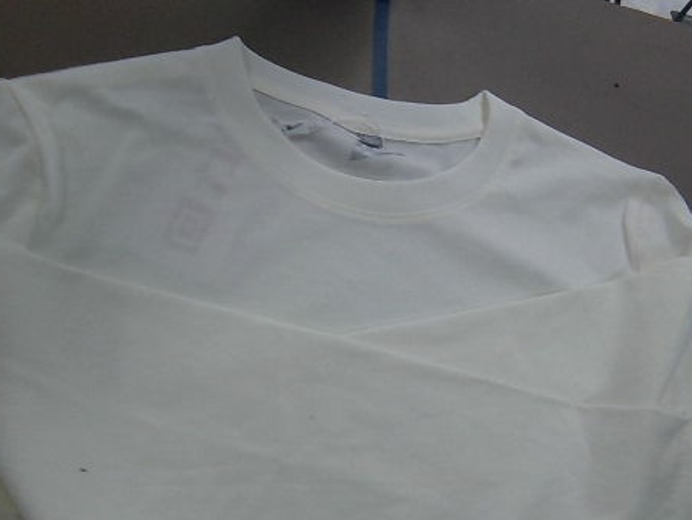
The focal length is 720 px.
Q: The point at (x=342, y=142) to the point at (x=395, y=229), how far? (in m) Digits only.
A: 0.062
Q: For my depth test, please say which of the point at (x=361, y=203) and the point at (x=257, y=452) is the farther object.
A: point at (x=361, y=203)
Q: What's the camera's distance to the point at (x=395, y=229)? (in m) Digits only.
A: 0.432
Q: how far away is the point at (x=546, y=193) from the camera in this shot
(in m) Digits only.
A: 0.477
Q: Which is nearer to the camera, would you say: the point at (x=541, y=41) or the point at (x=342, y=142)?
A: point at (x=342, y=142)
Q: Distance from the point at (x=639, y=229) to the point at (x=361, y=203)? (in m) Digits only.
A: 0.202
